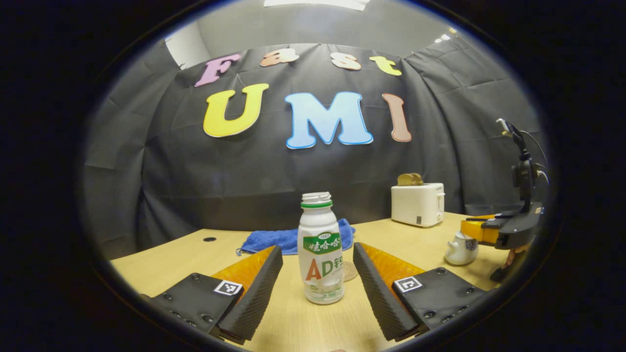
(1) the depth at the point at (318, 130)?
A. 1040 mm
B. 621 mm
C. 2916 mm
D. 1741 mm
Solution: B
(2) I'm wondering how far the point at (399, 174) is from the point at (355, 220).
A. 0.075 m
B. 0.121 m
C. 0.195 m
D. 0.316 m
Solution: D
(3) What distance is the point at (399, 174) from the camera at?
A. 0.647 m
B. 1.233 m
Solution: A
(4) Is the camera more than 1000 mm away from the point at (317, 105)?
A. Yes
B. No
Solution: B
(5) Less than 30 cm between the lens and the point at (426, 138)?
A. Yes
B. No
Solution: B
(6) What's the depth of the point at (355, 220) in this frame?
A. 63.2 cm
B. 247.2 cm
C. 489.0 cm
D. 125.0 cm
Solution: A
